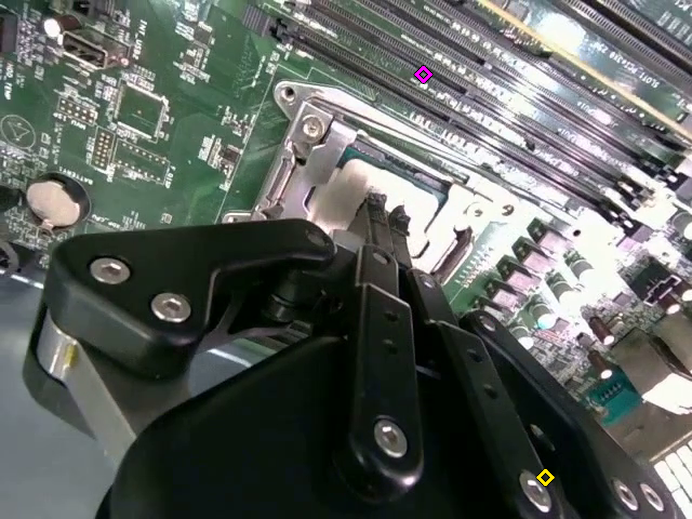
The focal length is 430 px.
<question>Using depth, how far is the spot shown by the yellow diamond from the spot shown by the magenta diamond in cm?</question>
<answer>It comes to 12.1cm.</answer>
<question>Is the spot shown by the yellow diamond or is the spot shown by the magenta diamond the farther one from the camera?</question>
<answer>the spot shown by the magenta diamond</answer>
